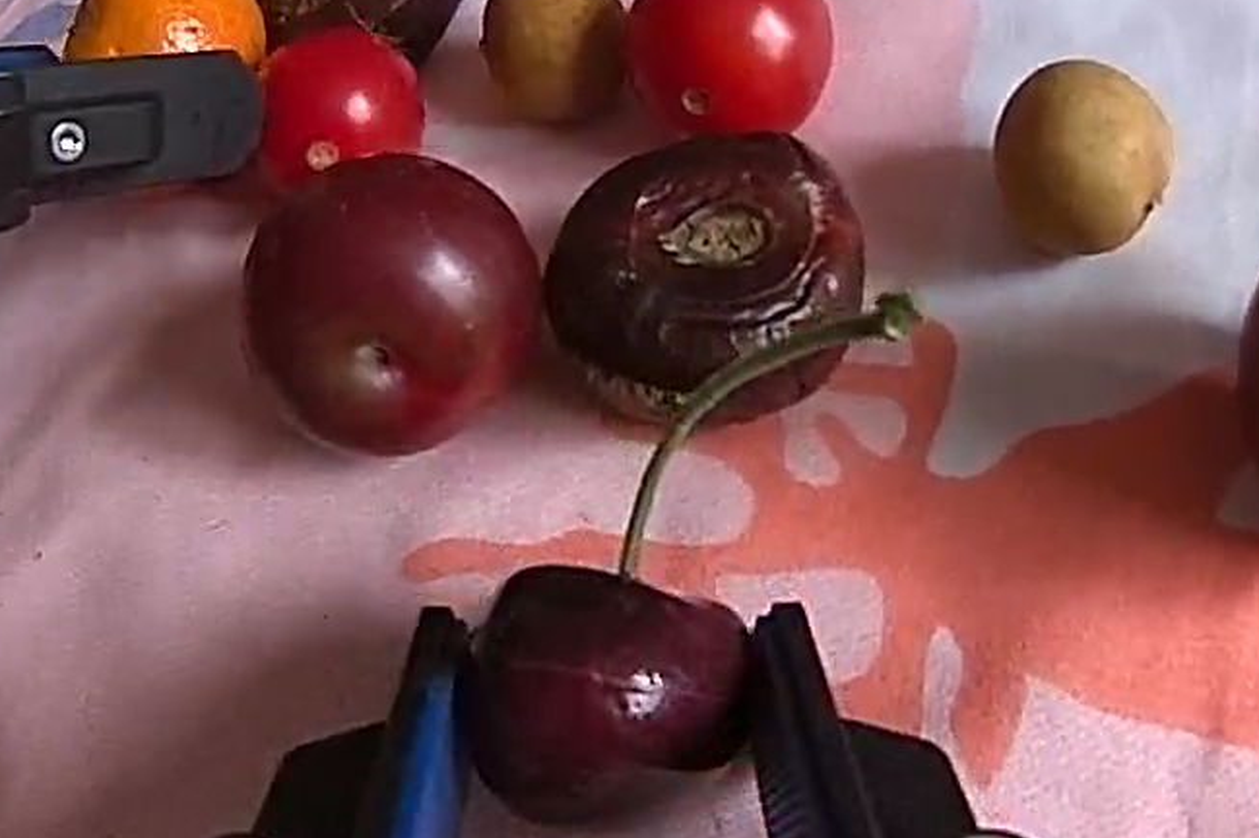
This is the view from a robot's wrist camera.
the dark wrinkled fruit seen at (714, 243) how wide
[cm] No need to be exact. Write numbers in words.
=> Four centimetres
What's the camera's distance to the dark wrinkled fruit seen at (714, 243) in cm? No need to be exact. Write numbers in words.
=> Fifteen centimetres
